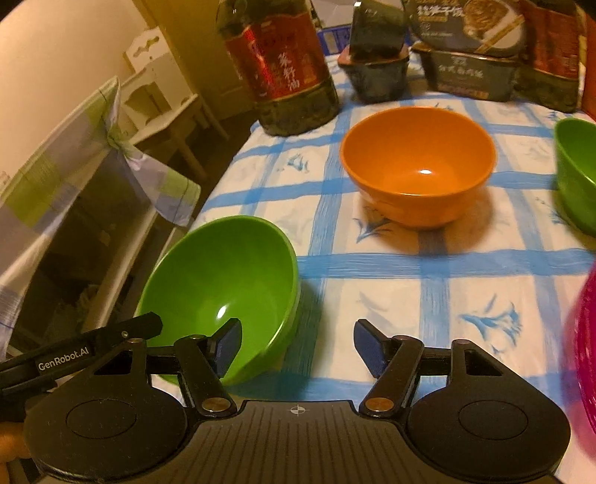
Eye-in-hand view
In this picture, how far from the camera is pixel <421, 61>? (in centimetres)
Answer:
37.4
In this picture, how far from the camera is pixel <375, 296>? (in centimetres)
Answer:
23.3
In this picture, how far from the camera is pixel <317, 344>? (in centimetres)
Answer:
22.6
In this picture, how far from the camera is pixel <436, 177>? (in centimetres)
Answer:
27.0
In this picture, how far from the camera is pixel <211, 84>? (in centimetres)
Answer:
166.2
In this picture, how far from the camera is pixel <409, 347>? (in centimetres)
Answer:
8.4
